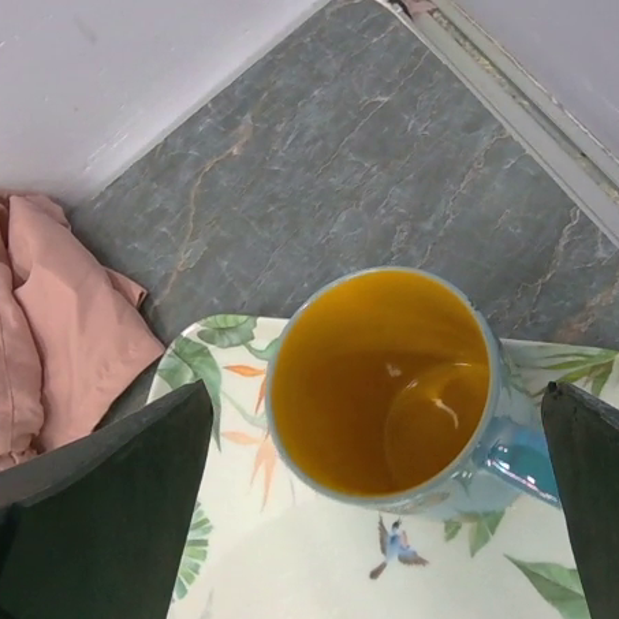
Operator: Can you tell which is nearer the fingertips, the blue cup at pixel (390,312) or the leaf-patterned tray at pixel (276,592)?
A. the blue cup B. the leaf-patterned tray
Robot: A. the blue cup
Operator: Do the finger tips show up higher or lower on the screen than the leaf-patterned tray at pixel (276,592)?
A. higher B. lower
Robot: A. higher
